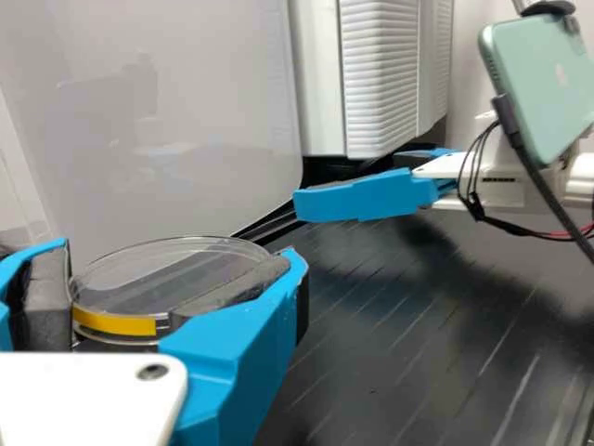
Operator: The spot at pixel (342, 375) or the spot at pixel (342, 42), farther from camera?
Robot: the spot at pixel (342, 42)
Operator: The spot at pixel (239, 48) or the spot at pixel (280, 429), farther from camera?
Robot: the spot at pixel (239, 48)
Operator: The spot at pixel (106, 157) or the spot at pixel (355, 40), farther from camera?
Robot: the spot at pixel (355, 40)
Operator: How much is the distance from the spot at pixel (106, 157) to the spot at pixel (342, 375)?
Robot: 20.3 cm
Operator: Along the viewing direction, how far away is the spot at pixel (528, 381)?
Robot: 19.8 cm
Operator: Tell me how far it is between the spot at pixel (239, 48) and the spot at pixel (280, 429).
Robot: 30.1 cm
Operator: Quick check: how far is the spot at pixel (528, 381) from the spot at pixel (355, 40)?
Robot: 34.5 cm
